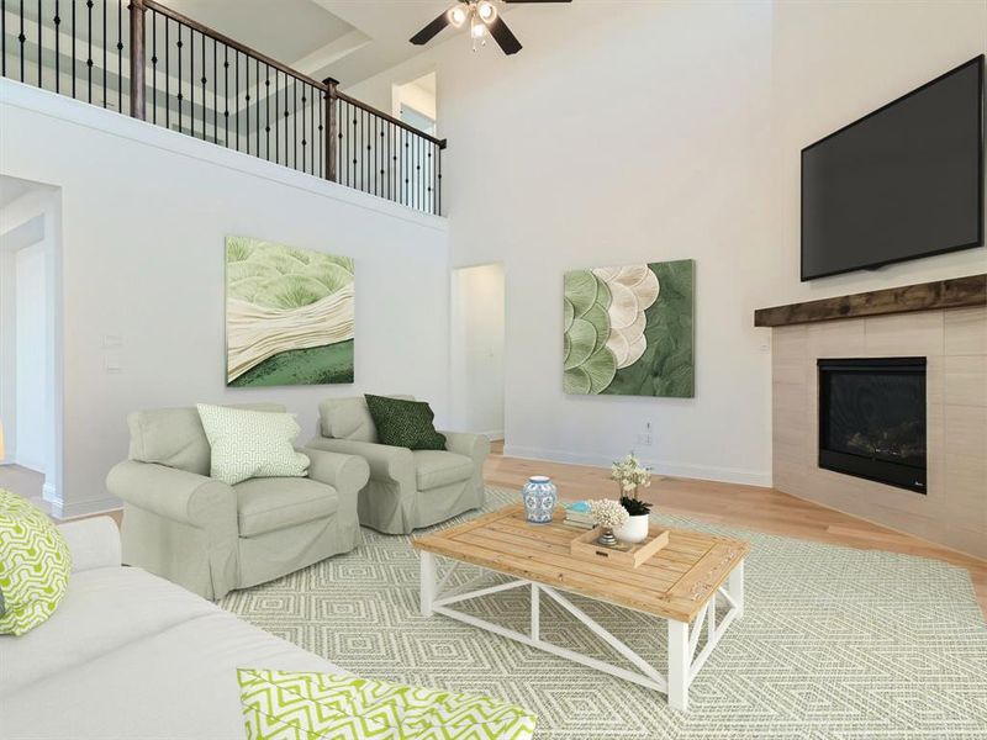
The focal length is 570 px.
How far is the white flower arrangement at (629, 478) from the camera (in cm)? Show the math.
Endpoints: (618, 459), (638, 498)
True span ≈ 18.0 cm
Span in the image = sqrt((638 - 618)^2 + (498 - 459)^2) = 44 px
Distance = focal length * true span / span in the image = 570 * 18.0 / 44 = 233.2 cm
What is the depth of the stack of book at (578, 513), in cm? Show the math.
Endpoints: (563, 521), (593, 521)
True span ≈ 13.0 cm
Span in the image = 593 - 563 = 30 px
Distance = focal length * true span / span in the image = 570 * 13.0 / 30 = 247.0 cm
